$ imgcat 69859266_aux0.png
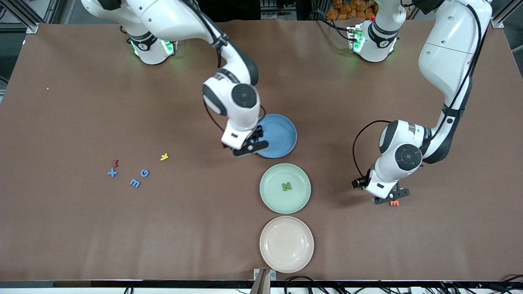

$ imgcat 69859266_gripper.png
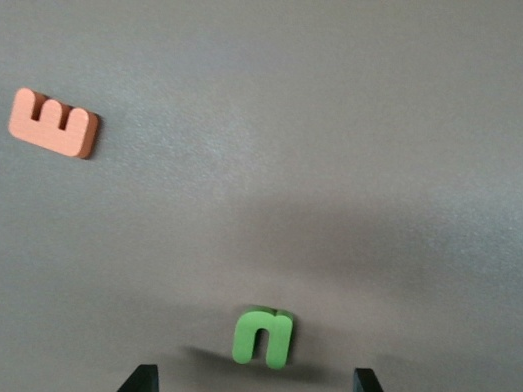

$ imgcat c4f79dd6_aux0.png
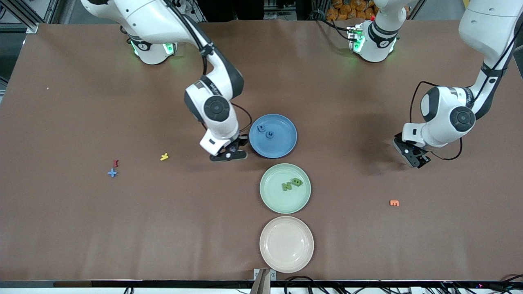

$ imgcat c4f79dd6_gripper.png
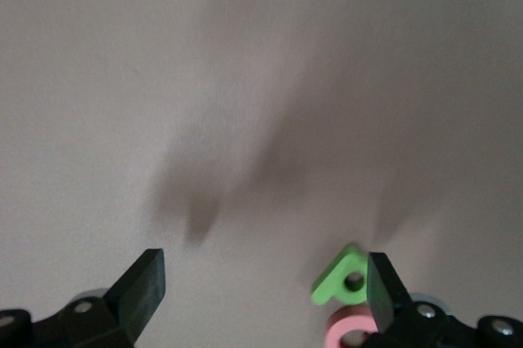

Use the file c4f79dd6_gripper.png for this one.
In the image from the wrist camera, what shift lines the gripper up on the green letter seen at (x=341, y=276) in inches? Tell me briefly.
I'd say 1.4 inches to the right and 0.2 inches down.
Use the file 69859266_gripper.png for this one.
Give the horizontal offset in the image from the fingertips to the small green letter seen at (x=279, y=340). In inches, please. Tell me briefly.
I'd say 0.4 inches to the right.
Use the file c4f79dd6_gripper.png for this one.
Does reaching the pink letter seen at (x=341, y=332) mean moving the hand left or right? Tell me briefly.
Right, I think.
